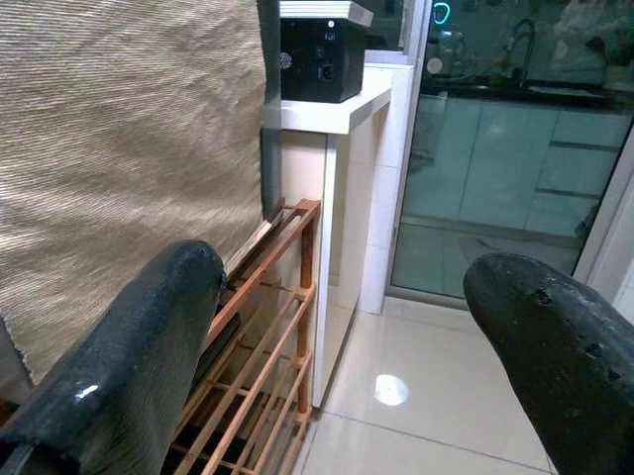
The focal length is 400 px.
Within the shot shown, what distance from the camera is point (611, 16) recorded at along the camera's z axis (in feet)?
3.599

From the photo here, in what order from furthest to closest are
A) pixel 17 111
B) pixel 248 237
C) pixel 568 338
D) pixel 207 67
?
pixel 248 237 > pixel 207 67 > pixel 17 111 > pixel 568 338

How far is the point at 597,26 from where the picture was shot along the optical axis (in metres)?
1.112

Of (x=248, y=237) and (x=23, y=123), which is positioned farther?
(x=248, y=237)

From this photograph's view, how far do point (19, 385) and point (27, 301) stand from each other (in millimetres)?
90

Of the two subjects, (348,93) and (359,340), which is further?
(359,340)

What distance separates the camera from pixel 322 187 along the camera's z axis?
70.7 cm

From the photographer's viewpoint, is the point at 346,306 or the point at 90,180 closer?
the point at 90,180

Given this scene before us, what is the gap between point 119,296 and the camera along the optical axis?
0.230 ft

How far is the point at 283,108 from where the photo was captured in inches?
25.48

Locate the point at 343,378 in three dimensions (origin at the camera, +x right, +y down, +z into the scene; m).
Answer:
(0.077, 0.384, 1.074)

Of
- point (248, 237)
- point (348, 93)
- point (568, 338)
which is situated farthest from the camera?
point (348, 93)

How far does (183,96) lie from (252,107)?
126mm

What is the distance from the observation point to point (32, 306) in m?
0.229

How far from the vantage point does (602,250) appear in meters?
1.019

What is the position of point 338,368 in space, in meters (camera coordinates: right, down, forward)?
(0.066, 0.367, 1.102)

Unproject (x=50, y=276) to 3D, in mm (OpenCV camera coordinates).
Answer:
(-156, 24, 234)

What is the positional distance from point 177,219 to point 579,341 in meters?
0.312

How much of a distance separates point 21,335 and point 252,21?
1.115ft

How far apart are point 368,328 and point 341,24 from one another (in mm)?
880

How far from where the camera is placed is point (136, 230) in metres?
0.288

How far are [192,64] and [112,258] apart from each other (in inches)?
6.52

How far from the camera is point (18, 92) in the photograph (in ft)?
0.659
